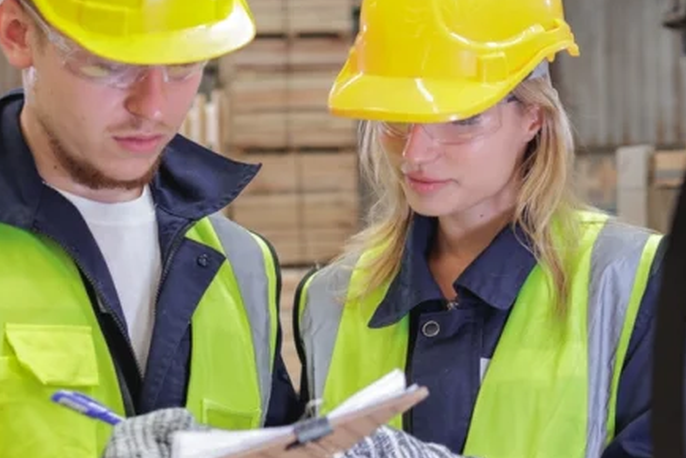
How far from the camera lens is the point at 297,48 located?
7.97 metres

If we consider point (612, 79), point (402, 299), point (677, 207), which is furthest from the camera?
point (612, 79)

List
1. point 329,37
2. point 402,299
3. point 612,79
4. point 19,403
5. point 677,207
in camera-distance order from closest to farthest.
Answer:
point 677,207 → point 19,403 → point 402,299 → point 329,37 → point 612,79

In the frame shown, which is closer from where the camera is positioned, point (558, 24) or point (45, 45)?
point (45, 45)

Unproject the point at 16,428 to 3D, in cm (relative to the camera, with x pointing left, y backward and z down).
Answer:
(41, -160, 25)

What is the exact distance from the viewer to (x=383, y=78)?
6.72 feet

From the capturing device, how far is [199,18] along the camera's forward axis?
1.72m

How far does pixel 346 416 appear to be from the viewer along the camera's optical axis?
129 centimetres

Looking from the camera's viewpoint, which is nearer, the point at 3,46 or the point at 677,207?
the point at 677,207

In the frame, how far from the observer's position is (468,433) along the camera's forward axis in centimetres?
186

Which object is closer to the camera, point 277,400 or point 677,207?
point 677,207

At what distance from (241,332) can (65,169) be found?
0.35m

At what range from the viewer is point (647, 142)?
34.5 feet

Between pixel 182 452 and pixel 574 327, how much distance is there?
0.75 m

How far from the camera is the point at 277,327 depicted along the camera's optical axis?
6.42ft

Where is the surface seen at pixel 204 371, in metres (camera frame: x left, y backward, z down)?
(0.20, -1.77, 0.20)

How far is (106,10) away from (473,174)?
0.67 meters

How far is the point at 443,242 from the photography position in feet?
6.91

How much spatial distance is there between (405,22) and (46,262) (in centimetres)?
73

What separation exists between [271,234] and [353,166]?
2.31 ft

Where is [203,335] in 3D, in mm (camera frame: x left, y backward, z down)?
(200, -1781, 154)

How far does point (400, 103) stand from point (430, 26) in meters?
0.14

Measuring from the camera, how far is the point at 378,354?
200 cm
